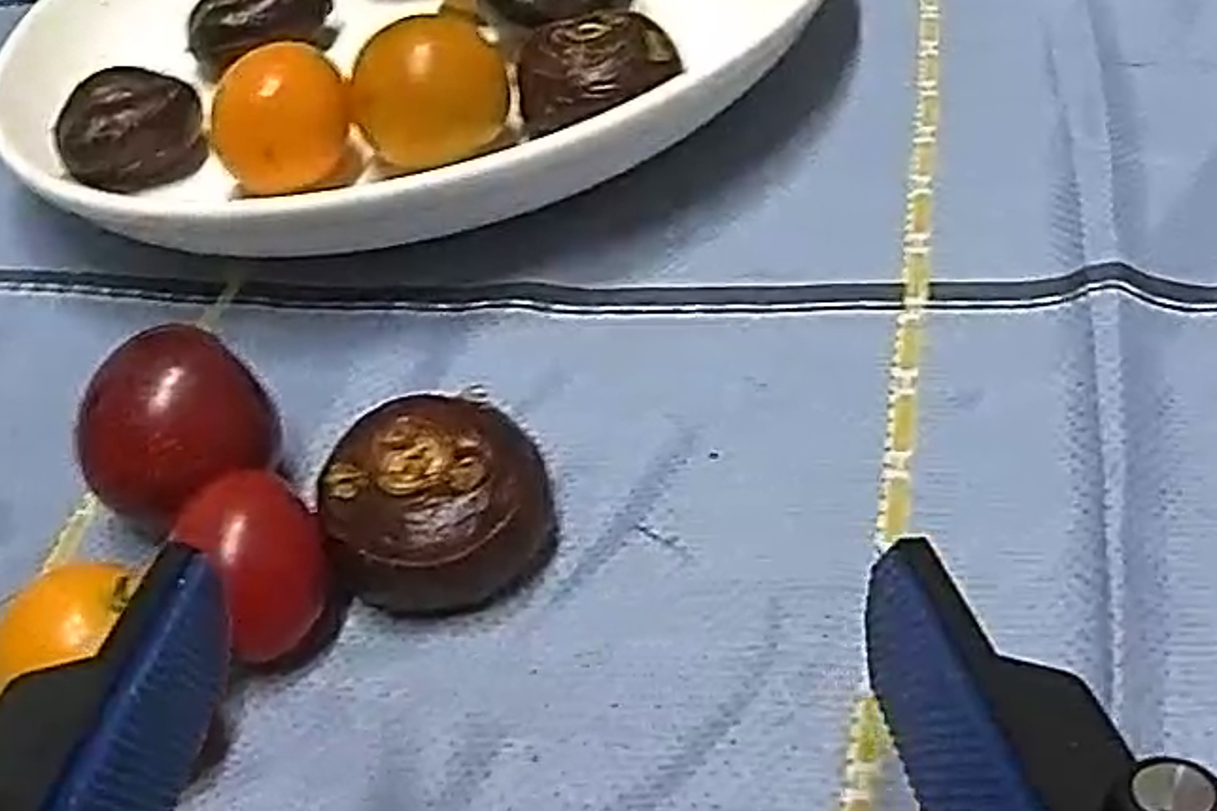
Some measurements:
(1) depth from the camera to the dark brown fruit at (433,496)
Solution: 18.9 centimeters from the camera.
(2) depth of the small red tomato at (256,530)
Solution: 18.2 centimeters from the camera.
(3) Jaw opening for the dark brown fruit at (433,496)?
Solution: About 3.9 centimeters across.
